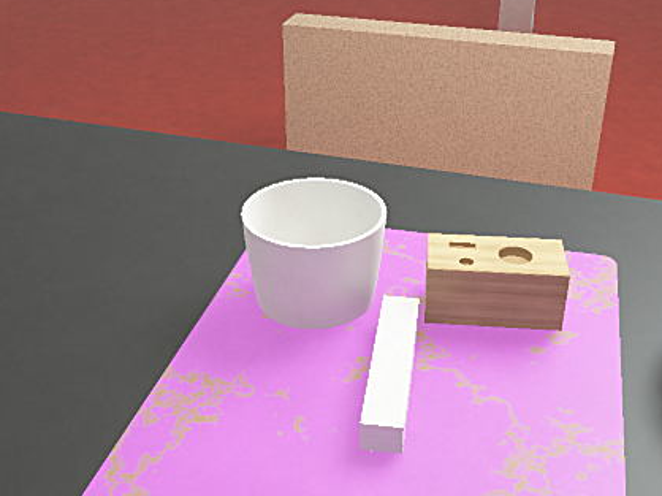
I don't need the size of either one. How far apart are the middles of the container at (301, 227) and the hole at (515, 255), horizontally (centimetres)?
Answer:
About 14.0 cm
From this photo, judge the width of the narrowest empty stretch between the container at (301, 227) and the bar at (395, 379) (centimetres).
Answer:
About 1.2 cm
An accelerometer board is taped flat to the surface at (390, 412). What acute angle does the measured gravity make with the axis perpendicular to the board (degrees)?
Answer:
About 0°
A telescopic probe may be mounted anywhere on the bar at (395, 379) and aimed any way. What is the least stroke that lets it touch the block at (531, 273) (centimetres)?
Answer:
About 0.4 cm
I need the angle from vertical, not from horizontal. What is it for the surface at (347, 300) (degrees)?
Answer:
About 8°
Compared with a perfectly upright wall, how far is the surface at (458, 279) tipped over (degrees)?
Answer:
About 0°
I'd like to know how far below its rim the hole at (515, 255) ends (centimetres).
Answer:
About 0.8 cm
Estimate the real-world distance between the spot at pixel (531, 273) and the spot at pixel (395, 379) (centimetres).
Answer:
About 12.5 cm
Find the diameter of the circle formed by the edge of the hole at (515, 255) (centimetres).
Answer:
About 2.4 cm
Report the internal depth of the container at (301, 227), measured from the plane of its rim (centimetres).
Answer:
About 6.2 cm
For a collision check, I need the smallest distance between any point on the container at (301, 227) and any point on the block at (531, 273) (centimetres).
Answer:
About 3.1 cm
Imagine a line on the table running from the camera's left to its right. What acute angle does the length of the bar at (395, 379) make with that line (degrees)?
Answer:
About 81°
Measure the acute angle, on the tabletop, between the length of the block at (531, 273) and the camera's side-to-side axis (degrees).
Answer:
About 6°
